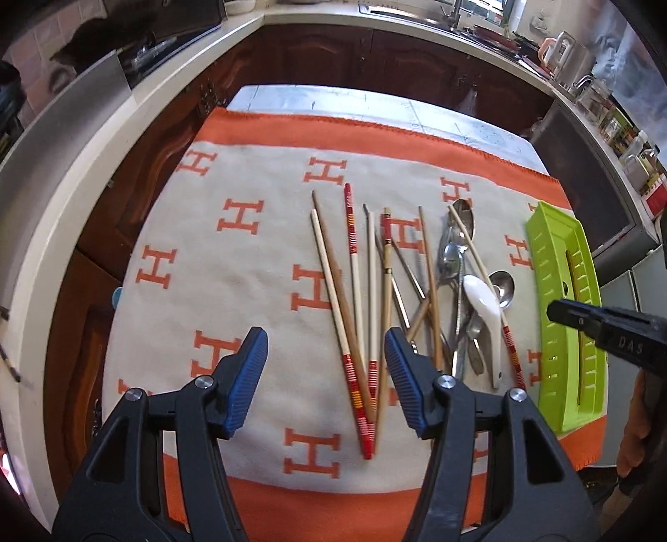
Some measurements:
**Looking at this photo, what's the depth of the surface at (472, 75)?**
About 59.9 cm.

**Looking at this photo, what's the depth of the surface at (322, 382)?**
About 19.9 cm.

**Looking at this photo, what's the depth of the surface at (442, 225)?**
About 27.5 cm.

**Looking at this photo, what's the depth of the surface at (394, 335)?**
About 10.0 cm.

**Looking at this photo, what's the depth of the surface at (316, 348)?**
About 21.1 cm.

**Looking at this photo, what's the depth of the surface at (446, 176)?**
About 31.3 cm.

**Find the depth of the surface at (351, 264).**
About 24.7 cm.

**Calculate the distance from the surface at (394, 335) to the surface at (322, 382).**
About 12.5 cm.

